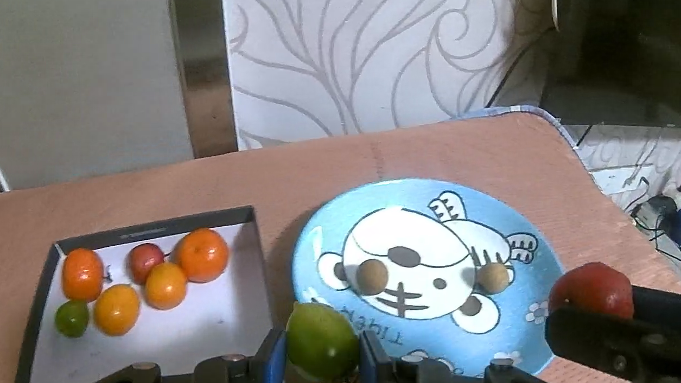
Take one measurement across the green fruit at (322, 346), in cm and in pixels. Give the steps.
Actual span ≈ 3.0 cm
Opposite edges: (322, 304), (322, 382)
Apparent span = 382 - 304 = 78 px
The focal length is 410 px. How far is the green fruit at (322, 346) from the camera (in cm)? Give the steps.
Distance = focal length · actual span / apparent span = 410 · 3.0 / 78 = 15.8 cm
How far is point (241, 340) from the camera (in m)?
0.268
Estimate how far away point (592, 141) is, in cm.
73.3
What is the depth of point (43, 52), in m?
0.336
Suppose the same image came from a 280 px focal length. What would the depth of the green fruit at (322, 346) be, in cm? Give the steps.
Distance = focal length · actual span / apparent span = 280 · 3.0 / 78 = 10.8 cm
